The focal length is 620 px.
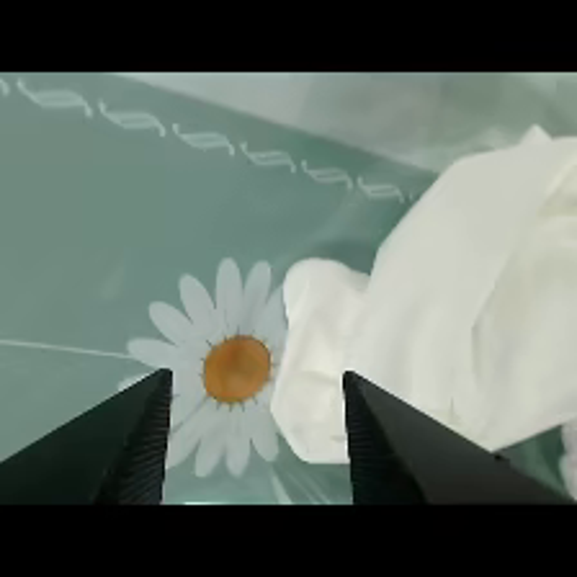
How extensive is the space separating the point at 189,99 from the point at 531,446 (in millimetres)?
316

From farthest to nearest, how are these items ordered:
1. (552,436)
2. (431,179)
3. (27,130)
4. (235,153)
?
1. (552,436)
2. (431,179)
3. (235,153)
4. (27,130)

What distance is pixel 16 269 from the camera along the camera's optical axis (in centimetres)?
27.1

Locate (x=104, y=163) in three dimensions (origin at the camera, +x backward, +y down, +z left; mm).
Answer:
(-280, -61, 75)

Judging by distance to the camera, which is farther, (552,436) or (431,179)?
(552,436)

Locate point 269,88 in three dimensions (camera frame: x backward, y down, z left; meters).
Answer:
(-0.307, -0.104, 0.000)

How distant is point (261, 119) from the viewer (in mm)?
307

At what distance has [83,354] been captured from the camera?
287 mm

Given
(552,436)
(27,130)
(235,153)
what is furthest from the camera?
(552,436)

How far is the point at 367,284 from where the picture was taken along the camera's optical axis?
332 millimetres

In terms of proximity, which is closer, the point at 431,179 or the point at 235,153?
the point at 235,153

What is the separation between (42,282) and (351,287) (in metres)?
0.155

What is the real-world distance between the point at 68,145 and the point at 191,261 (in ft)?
0.251

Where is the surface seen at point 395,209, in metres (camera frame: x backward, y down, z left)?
(-0.343, -0.049, -0.070)

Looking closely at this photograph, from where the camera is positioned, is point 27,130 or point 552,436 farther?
point 552,436

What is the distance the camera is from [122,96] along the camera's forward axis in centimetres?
28.1

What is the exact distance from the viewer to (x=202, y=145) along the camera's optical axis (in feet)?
0.974

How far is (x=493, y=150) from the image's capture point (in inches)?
14.24

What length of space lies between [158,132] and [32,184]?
6.2 centimetres

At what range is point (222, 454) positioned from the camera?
0.324 metres

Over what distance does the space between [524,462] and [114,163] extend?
0.328m

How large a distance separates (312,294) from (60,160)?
0.139 meters

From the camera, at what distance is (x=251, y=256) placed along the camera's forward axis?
313mm
